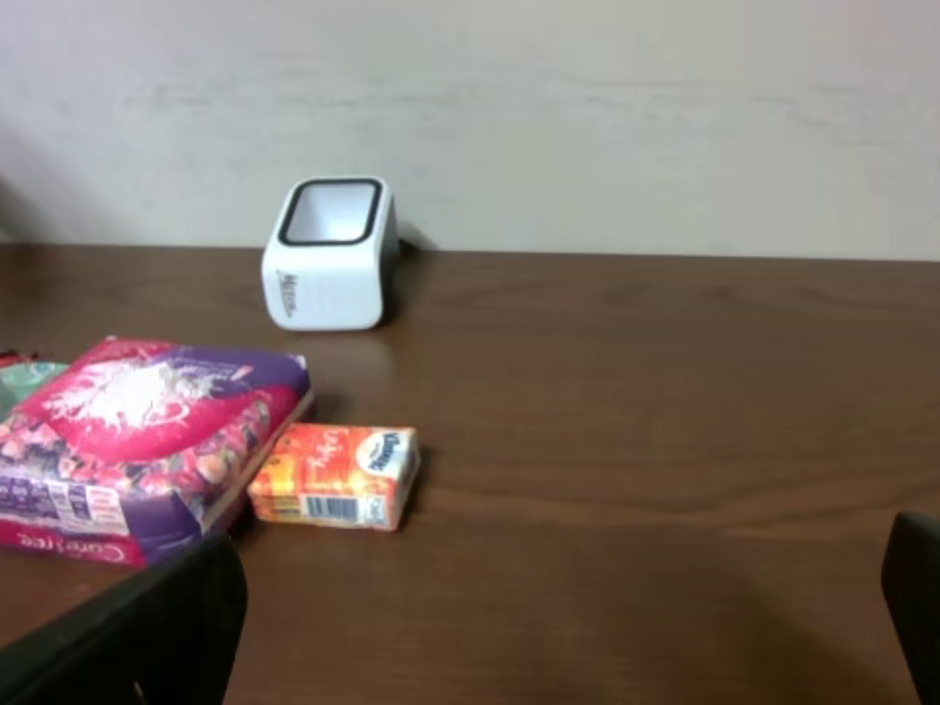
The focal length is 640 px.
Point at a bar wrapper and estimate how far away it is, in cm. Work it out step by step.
Position in the image: (335, 472)
Edge pixels: (330, 526), (337, 428)
Size in pixels = √((337 − 330)² + (526 − 428)²) = 98 px
True size ≈ 4.9 cm
Distance = focal length × true size ÷ size in pixels = 640 × 4.9 ÷ 98 = 32.0 cm
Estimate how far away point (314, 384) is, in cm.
42.7
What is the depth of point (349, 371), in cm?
44.1
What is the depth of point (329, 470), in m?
0.30
